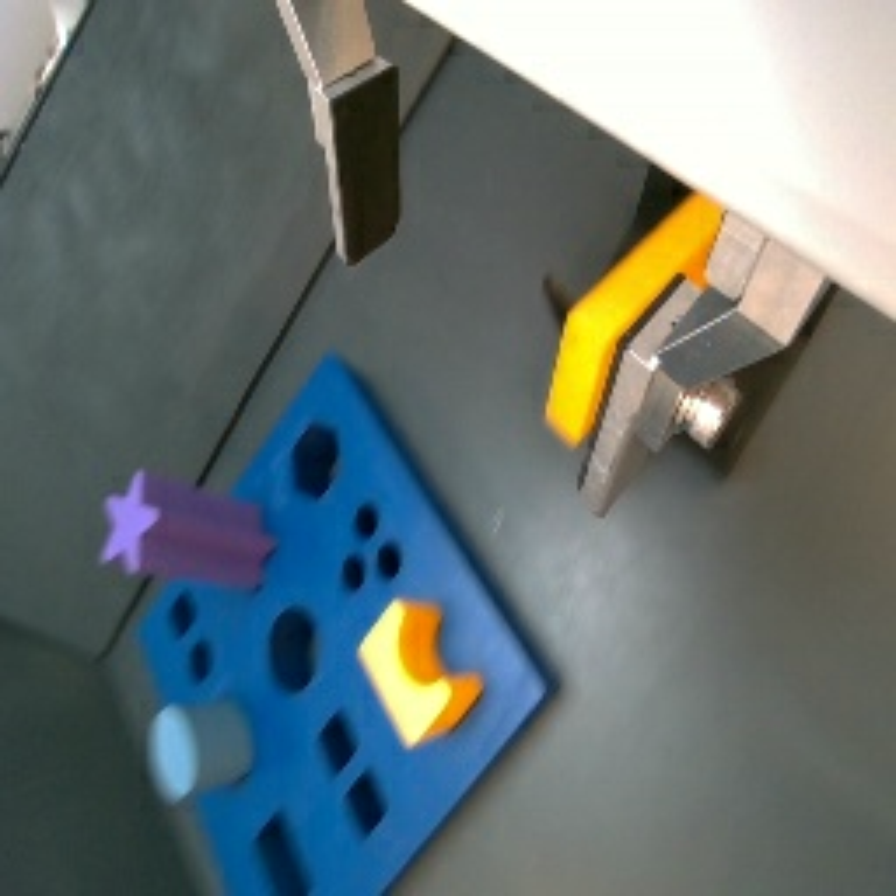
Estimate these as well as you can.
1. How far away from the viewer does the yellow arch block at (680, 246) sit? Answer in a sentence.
The camera sees the yellow arch block at (680, 246) at a depth of 0.26 m.
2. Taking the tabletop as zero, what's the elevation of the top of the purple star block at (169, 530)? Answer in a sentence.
Measured up from the tabletop, the highest point of the purple star block at (169, 530) is at 0.15 m.
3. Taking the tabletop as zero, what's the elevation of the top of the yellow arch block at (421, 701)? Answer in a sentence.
Measured up from the tabletop, the highest point of the yellow arch block at (421, 701) is at 0.10 m.
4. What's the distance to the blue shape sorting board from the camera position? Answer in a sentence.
The camera is separated from the blue shape sorting board by 0.34 m.
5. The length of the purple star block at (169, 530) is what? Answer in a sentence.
Physically, the purple star block at (169, 530) is about 0.10 m in length.
